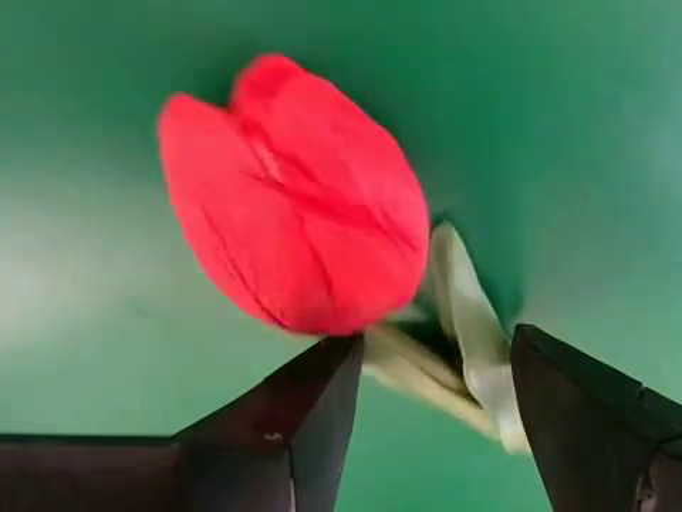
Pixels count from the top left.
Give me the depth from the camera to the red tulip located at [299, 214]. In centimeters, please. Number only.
7.8
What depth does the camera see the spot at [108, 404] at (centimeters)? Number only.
12.8
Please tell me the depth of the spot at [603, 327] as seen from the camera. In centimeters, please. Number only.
10.7
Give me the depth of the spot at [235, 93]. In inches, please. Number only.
3.0
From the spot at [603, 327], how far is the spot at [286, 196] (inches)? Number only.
3.3
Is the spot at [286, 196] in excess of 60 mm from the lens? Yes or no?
Yes
